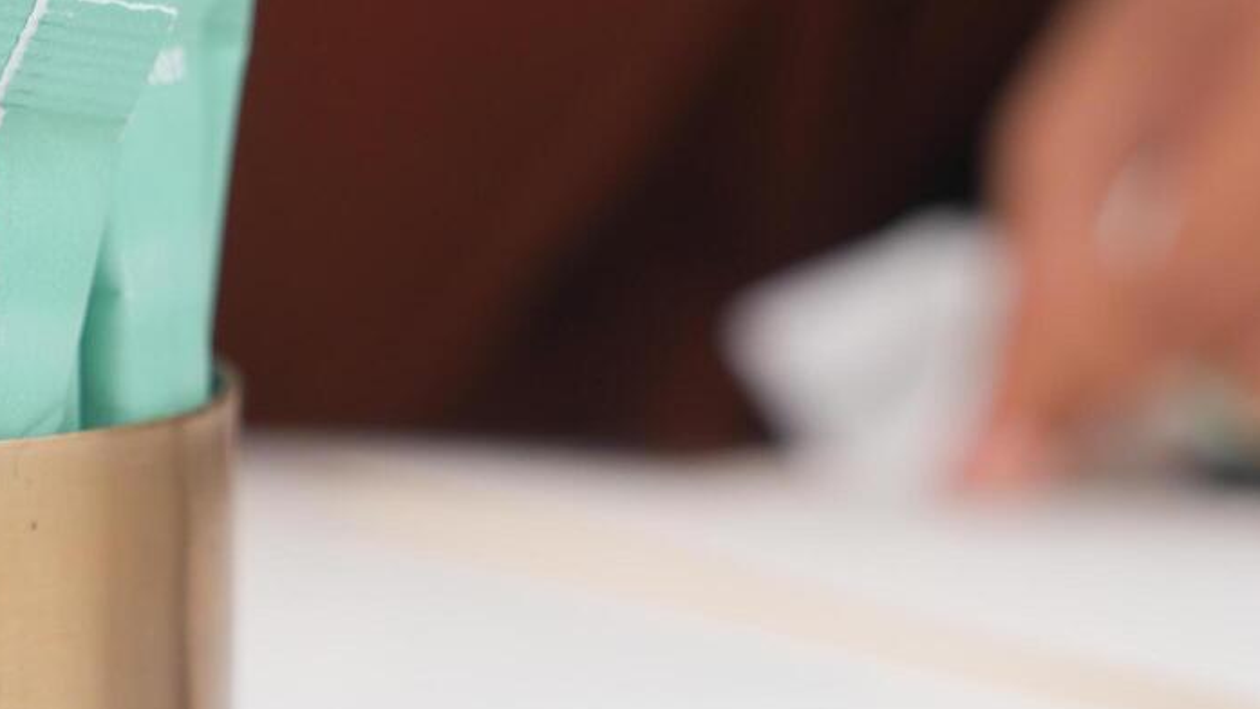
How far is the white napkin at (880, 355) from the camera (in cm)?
127.7
